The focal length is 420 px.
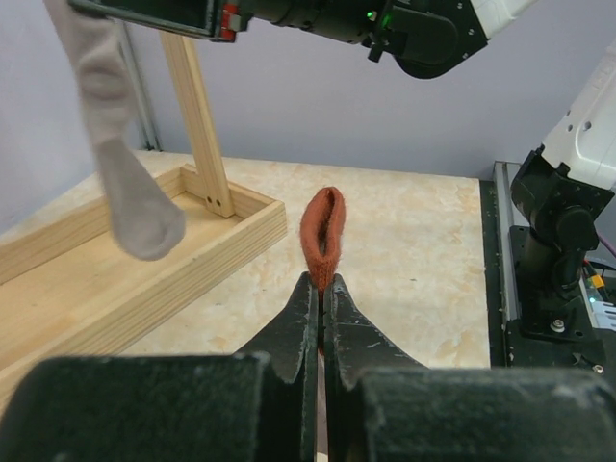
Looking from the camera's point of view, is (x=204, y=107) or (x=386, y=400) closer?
(x=386, y=400)

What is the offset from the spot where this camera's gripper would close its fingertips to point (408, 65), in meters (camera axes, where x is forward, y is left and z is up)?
(0.165, -0.072, 0.145)

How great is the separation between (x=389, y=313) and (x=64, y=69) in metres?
0.689

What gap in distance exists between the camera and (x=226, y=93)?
32.70 inches

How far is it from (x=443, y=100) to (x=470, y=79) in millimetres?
54

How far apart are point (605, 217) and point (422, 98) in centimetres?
34.2

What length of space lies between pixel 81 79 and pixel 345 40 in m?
0.189

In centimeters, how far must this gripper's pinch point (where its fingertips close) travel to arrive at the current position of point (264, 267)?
39.9

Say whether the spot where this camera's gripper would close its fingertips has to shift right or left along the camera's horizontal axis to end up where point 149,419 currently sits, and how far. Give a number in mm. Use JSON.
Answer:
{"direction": "left", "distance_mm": 17}

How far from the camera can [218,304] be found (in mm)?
492

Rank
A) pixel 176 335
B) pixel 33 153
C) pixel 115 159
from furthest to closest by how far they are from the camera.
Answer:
1. pixel 33 153
2. pixel 176 335
3. pixel 115 159

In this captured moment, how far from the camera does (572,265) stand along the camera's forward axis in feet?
1.407

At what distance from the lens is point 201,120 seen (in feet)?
1.818

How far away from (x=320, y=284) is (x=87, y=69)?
216mm

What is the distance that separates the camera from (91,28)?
24.5 cm

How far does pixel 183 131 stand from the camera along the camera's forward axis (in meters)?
0.914

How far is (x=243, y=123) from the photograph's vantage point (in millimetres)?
855

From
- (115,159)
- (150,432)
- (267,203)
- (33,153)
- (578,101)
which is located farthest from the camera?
(33,153)

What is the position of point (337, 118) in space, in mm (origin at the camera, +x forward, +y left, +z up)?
(786, -56, 212)

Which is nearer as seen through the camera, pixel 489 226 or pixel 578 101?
pixel 578 101

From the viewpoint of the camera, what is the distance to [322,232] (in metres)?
0.143

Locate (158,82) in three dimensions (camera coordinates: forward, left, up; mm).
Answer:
(867, 309, 307)

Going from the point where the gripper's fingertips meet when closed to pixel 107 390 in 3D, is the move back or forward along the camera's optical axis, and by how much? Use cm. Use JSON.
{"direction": "back", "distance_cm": 11.6}

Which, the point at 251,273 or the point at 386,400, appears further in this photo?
the point at 251,273

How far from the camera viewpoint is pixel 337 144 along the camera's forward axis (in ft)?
2.673

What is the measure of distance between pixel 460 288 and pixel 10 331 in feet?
1.692

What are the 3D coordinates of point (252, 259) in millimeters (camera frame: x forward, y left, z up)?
(557, 73, -38)
